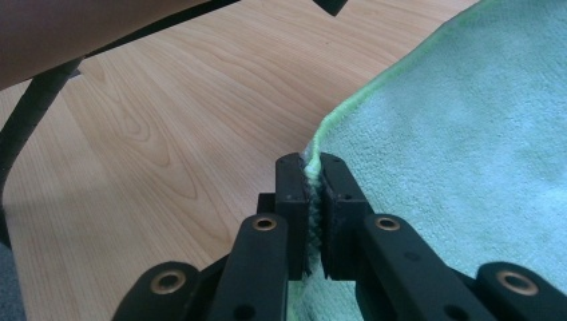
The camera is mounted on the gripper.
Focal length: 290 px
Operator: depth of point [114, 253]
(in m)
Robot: It's about 0.17 metres away.
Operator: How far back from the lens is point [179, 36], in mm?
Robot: It's roughly 351 millimetres from the lens.
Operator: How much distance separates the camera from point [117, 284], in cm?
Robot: About 15 centimetres from the camera.
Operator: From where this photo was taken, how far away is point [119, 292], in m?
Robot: 0.15 metres from the camera.
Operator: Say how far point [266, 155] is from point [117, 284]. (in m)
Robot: Best guess: 0.12 metres.
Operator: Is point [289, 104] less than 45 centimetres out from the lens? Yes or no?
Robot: yes
